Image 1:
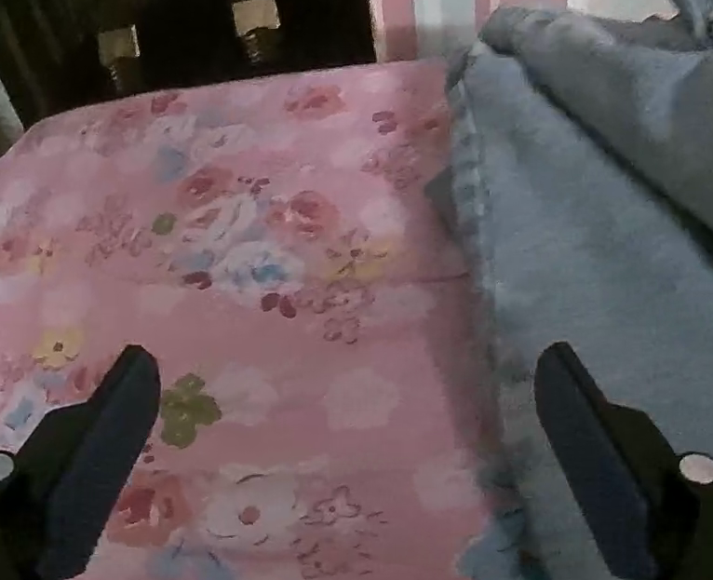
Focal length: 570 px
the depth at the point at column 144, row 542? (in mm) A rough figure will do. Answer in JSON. {"estimate_mm": 176}
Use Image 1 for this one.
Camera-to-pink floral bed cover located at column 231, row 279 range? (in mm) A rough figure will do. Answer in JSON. {"estimate_mm": 247}
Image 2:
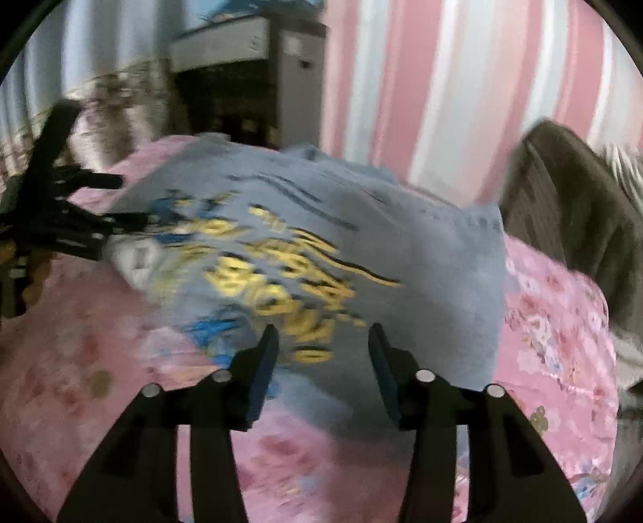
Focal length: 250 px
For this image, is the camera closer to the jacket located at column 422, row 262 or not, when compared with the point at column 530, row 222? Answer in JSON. {"estimate": true}
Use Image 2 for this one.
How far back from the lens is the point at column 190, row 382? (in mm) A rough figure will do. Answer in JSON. {"estimate_mm": 137}
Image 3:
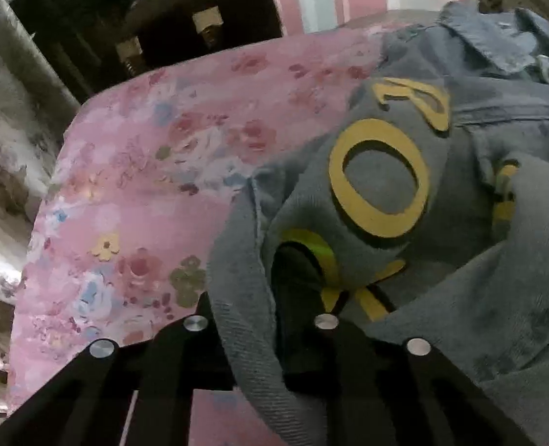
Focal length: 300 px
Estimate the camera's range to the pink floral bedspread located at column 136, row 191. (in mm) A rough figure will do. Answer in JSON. {"estimate_mm": 205}
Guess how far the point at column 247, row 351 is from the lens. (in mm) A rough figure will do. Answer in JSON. {"estimate_mm": 73}
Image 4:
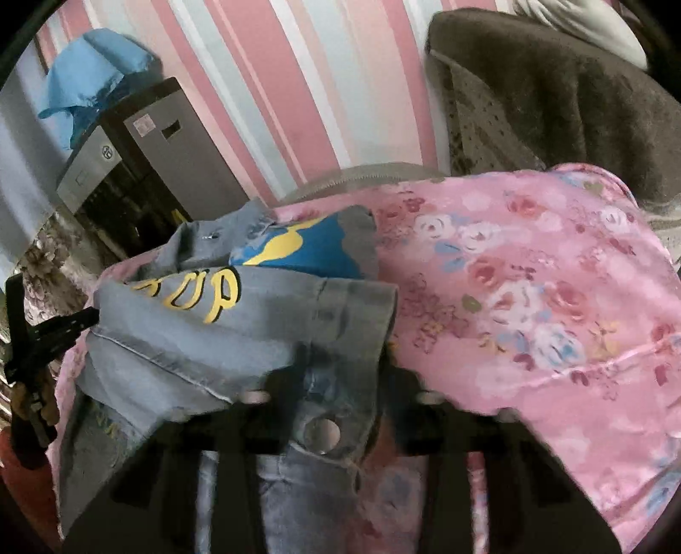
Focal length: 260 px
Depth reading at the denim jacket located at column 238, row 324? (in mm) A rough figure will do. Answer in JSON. {"estimate_mm": 150}
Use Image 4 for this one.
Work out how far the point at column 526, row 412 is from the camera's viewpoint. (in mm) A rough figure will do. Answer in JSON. {"estimate_mm": 100}
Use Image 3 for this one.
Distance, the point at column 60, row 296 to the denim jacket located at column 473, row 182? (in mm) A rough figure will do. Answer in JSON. {"estimate_mm": 273}
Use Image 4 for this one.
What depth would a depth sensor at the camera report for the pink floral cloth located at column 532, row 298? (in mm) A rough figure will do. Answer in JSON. {"estimate_mm": 136}
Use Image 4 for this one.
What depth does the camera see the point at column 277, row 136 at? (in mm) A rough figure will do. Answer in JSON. {"estimate_mm": 642}
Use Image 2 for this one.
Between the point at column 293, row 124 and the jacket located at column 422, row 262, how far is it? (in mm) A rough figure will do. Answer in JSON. {"estimate_mm": 584}
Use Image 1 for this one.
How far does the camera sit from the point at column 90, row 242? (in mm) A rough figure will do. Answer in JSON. {"estimate_mm": 273}
